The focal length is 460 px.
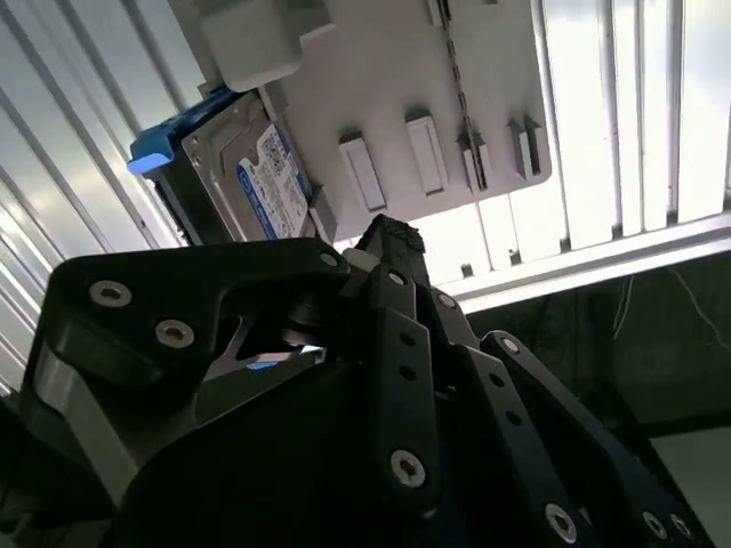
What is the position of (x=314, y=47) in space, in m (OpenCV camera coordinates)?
(-0.031, -0.141, 0.283)

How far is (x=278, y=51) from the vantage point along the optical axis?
0.527 ft

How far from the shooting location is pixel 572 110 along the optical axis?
30.6 cm

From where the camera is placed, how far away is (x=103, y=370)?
0.219 feet

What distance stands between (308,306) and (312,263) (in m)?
0.010

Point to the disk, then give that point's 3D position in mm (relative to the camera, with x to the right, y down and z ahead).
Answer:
[257, 170], at (-55, -52, 234)

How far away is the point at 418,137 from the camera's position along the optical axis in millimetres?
303

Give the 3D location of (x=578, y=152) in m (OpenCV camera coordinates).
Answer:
(0.153, -0.085, 0.320)

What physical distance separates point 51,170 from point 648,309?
151.5 centimetres

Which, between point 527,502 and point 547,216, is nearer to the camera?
point 527,502

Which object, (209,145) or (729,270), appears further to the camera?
(729,270)

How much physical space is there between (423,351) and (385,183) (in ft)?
0.813

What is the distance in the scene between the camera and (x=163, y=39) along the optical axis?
290mm

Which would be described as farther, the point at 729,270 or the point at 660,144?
the point at 729,270

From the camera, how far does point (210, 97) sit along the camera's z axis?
0.775ft

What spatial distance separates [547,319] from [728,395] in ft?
2.412

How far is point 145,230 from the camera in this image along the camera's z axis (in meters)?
0.368

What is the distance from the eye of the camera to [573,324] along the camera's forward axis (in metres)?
1.397
